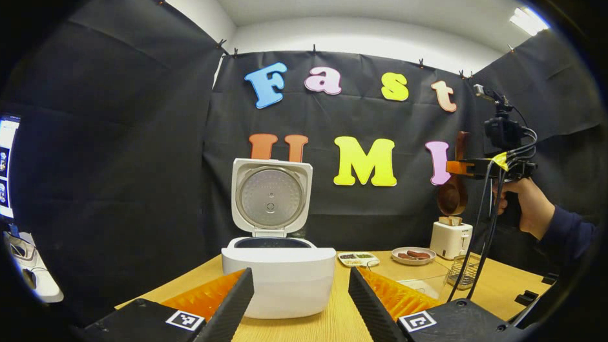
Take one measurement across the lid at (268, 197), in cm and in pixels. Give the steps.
Physical size ≈ 22.0 cm
Edge pixels: (231, 196), (309, 199)
Apparent size = sqrt((309 - 231)^2 + (199 - 196)^2) = 78 px
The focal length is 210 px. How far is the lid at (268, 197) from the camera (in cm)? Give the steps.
Distance = focal length * physical size / apparent size = 210 * 22.0 / 78 = 59.2 cm
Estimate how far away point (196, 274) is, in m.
0.494
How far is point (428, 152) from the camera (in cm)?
98.2
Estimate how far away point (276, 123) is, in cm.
103.3
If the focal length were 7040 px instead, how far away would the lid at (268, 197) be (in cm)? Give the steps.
Distance = focal length * physical size / apparent size = 7040 * 22.0 / 78 = 1985.6 cm
